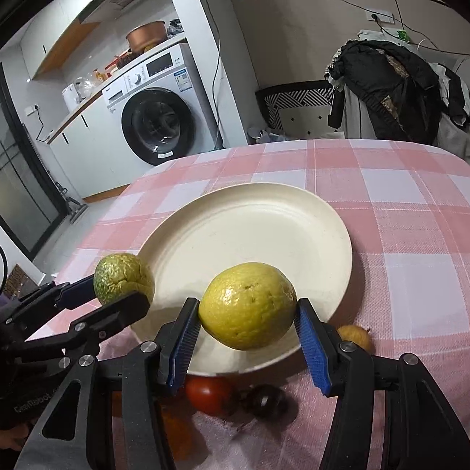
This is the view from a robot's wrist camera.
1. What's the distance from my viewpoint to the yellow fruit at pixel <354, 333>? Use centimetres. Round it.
Roughly 11 centimetres
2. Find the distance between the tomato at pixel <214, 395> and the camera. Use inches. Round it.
Roughly 4 inches
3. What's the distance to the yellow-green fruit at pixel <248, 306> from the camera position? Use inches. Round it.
Roughly 4 inches
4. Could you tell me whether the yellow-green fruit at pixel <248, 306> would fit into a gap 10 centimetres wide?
Yes
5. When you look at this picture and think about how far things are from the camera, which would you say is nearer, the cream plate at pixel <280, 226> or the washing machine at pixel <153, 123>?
The cream plate
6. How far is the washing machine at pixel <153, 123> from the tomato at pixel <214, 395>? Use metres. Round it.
Roughly 1.42 metres
